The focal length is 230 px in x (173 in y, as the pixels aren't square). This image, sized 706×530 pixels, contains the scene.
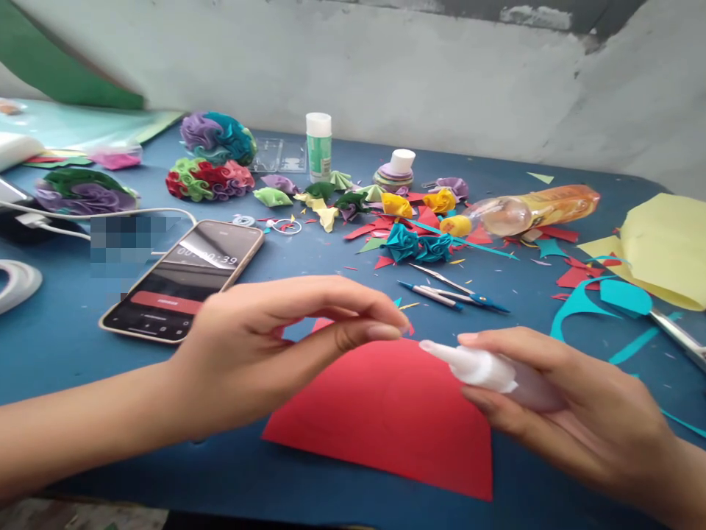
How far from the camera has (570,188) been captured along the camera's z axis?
11.05 inches

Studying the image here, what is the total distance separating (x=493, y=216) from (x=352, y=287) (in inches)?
12.89

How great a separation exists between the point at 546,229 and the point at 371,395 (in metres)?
0.341

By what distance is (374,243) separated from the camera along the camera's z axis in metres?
0.276

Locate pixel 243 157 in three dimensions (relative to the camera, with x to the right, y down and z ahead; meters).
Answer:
(-0.148, -0.193, 0.313)

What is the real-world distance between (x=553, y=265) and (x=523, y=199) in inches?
4.37

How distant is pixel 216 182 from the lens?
11.34 inches

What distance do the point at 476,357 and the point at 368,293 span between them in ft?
0.229

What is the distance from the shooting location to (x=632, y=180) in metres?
0.434

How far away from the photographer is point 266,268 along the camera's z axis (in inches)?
9.52

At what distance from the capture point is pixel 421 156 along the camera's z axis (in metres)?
0.431

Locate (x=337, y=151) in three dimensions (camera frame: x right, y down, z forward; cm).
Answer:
(-2.9, -27.6, 42.2)

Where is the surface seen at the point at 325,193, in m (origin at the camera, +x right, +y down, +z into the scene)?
(-0.035, -0.123, 0.300)

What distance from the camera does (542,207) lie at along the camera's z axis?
0.259 m

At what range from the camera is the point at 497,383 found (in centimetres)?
10.7

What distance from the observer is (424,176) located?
384 millimetres

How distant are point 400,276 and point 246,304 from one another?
187mm

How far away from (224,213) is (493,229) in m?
0.343
